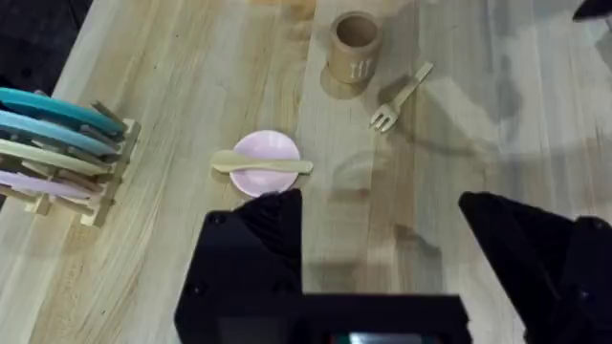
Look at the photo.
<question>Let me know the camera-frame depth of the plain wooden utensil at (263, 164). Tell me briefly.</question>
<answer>The plain wooden utensil at (263, 164) sits about 37.8 centimetres away.</answer>
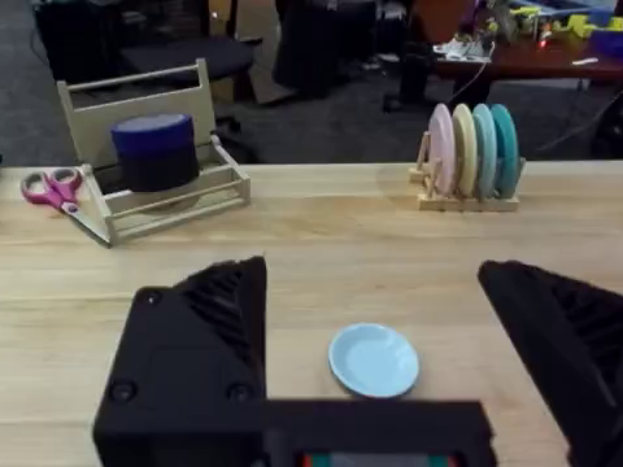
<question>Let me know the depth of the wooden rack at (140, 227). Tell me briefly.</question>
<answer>The wooden rack at (140, 227) sits about 55.9 centimetres away.</answer>
